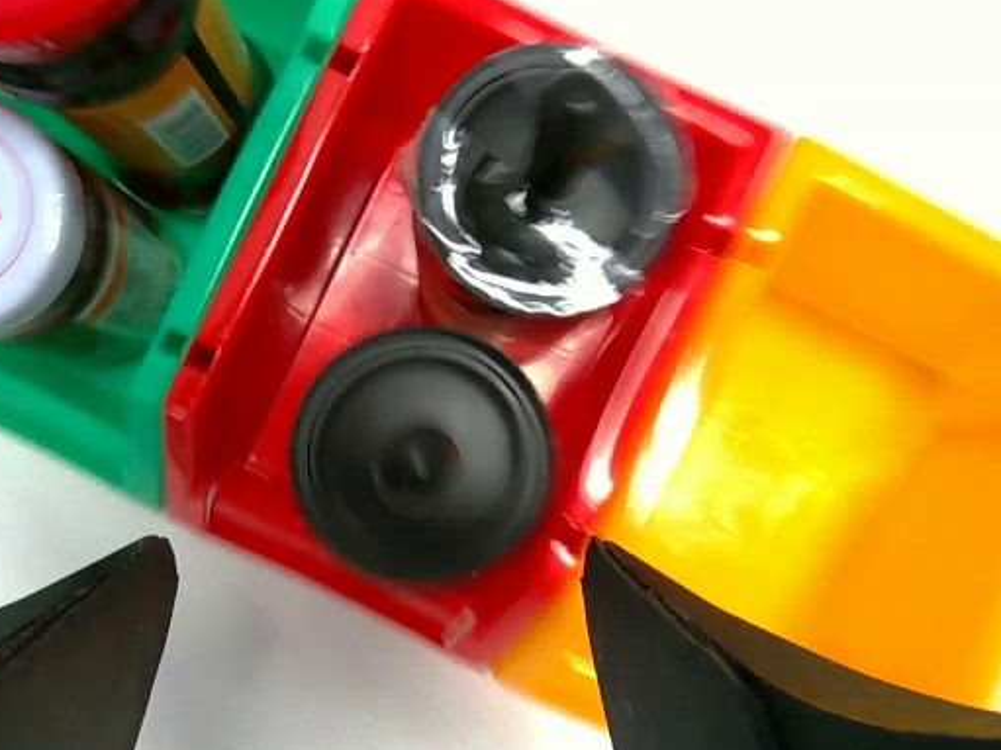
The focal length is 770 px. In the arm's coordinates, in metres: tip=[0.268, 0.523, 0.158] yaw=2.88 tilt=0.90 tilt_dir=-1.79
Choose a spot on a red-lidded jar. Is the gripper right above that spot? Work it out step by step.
Red-lidded jar: at (149, 69)
Going straight down, the gripper lands at: (388, 546)
Offset right in the picture: about -0.057 m
Offset up in the picture: about 0.111 m
Picture right, in the arm's axes = (cos(yaw), sin(yaw)) = (cos(2.88), sin(2.88)) = (-0.966, 0.259)
Picture up, in the arm's axes = (-sin(yaw), cos(yaw)) = (-0.259, -0.966)
Move = offset right * picture right + offset up * picture up = -0.057 * (-0.966, 0.259) + 0.111 * (-0.259, -0.966) = (0.026, -0.122) m
Goal = tip + move = (0.268, 0.523) + (0.026, -0.122) = (0.294, 0.401) m
Length of the move = sqrt(0.026^2 + (-0.122)^2) = 0.125 m
Lined up (within 0.02 m)? 0.125 >= 0.02, so no
